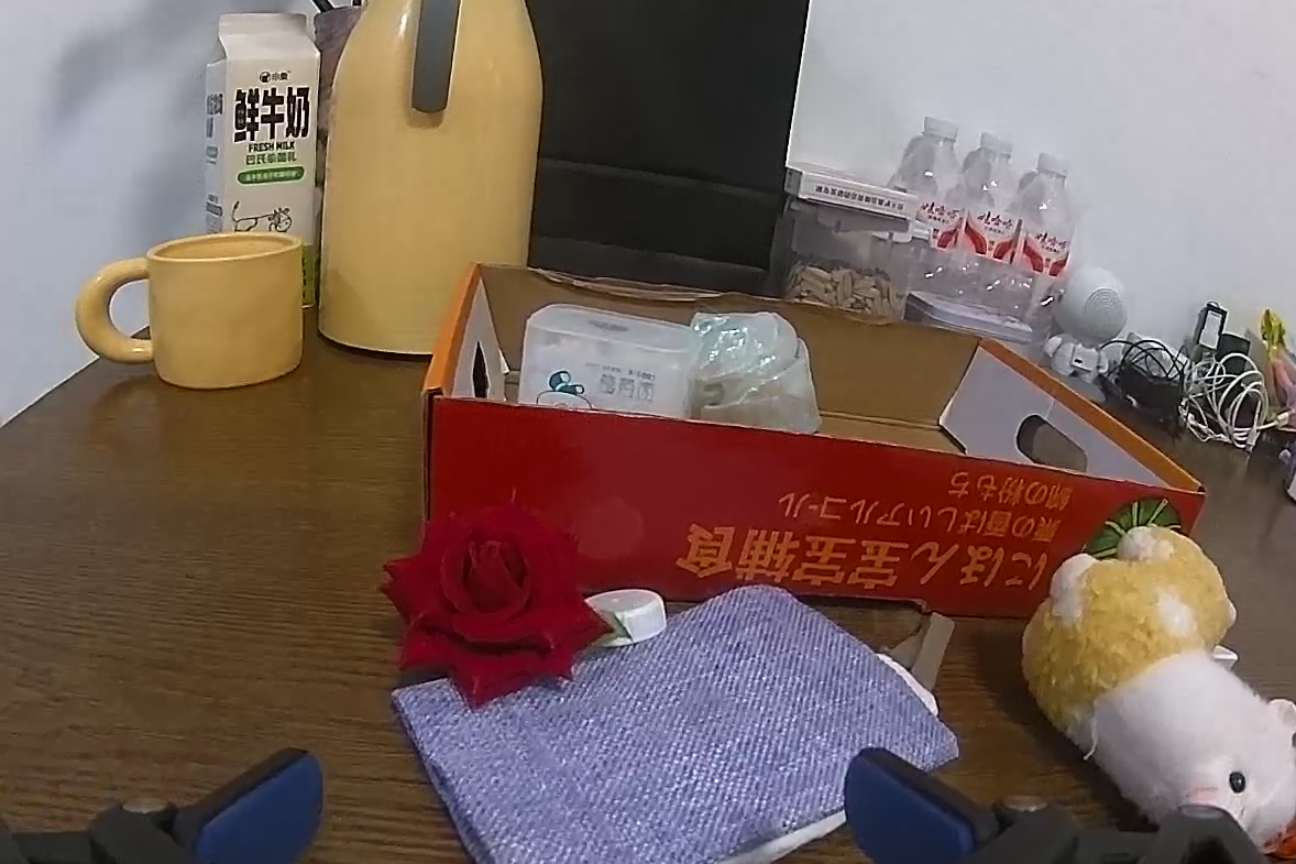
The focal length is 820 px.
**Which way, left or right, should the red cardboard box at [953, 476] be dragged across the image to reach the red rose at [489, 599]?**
Left.

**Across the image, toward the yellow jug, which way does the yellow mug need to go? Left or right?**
Right.

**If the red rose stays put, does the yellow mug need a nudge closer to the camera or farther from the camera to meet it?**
Closer.

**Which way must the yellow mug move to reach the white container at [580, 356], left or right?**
Right.

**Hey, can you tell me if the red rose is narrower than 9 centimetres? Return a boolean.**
True

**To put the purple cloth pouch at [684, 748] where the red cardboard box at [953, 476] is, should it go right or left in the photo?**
Right.

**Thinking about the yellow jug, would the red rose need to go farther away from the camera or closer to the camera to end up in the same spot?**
Farther.

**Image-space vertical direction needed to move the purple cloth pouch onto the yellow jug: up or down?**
Up.

